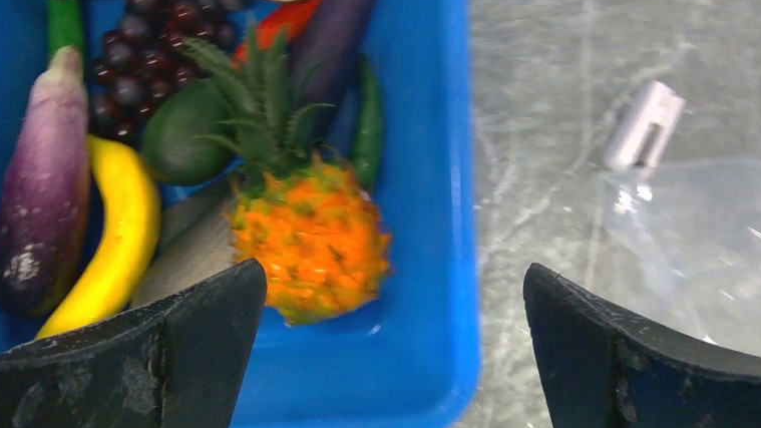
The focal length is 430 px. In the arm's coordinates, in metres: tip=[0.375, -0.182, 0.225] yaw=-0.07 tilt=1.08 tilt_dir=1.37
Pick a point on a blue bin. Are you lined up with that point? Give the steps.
Blue bin: pixel (359, 383)
Where the gripper would land if lowered vertically: (353, 278)
Gap right in the picture: about 0.009 m
Gap up in the picture: about -0.066 m
Picture right, in the arm's axes = (cos(yaw), sin(yaw)) = (cos(-0.07), sin(-0.07)) = (0.998, -0.070)
Picture up, in the arm's axes = (-sin(yaw), cos(yaw)) = (0.070, 0.998)
Move = gap right * picture right + gap up * picture up = 0.009 * (0.998, -0.070) + (-0.066) * (0.070, 0.998) = (0.004, -0.066) m
New position = tip + move = (0.375, -0.182) + (0.004, -0.066) = (0.379, -0.248) m
Length of the move = sqrt(0.004^2 + (-0.066)^2) = 0.066 m
Lined up (within 0.02 m)? 0.066 >= 0.02, so no
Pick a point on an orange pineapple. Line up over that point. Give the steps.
Orange pineapple: pixel (306, 219)
Where the gripper would land if lowered vertically: (353, 278)
Gap right in the picture: about -0.029 m
Gap up in the picture: about 0.034 m
Picture right, in the arm's axes = (cos(yaw), sin(yaw)) = (cos(-0.07), sin(-0.07)) = (0.998, -0.070)
Picture up, in the arm's axes = (-sin(yaw), cos(yaw)) = (0.070, 0.998)
Move = gap right * picture right + gap up * picture up = -0.029 * (0.998, -0.070) + 0.034 * (0.070, 0.998) = (-0.027, 0.036) m
New position = tip + move = (0.375, -0.182) + (-0.027, 0.036) = (0.348, -0.146) m
Length of the move = sqrt((-0.027)^2 + 0.036^2) = 0.045 m
Lined up before moving (within 0.02 m)? 0.045 >= 0.02, so no
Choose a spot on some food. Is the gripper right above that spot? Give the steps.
Food: pixel (40, 223)
Where the gripper would land if lowered vertically: (353, 278)
Gap right in the picture: about -0.184 m
Gap up in the picture: about 0.030 m
Picture right, in the arm's axes = (cos(yaw), sin(yaw)) = (cos(-0.07), sin(-0.07)) = (0.998, -0.070)
Picture up, in the arm's axes = (-sin(yaw), cos(yaw)) = (0.070, 0.998)
Move = gap right * picture right + gap up * picture up = -0.184 * (0.998, -0.070) + 0.030 * (0.070, 0.998) = (-0.182, 0.043) m
New position = tip + move = (0.375, -0.182) + (-0.182, 0.043) = (0.193, -0.139) m
Length of the move = sqrt((-0.182)^2 + 0.043^2) = 0.187 m
Lined up (within 0.02 m)? 0.187 >= 0.02, so no
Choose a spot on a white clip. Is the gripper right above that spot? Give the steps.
White clip: pixel (637, 143)
Where the gripper would land if lowered vertically: (353, 278)
Gap right in the picture: about 0.271 m
Gap up in the picture: about 0.133 m
Picture right, in the arm's axes = (cos(yaw), sin(yaw)) = (cos(-0.07), sin(-0.07)) = (0.998, -0.070)
Picture up, in the arm's axes = (-sin(yaw), cos(yaw)) = (0.070, 0.998)
Move = gap right * picture right + gap up * picture up = 0.271 * (0.998, -0.070) + 0.133 * (0.070, 0.998) = (0.280, 0.114) m
New position = tip + move = (0.375, -0.182) + (0.280, 0.114) = (0.655, -0.068) m
Length of the move = sqrt(0.280^2 + 0.114^2) = 0.302 m
Lined up (within 0.02 m)? 0.302 >= 0.02, so no
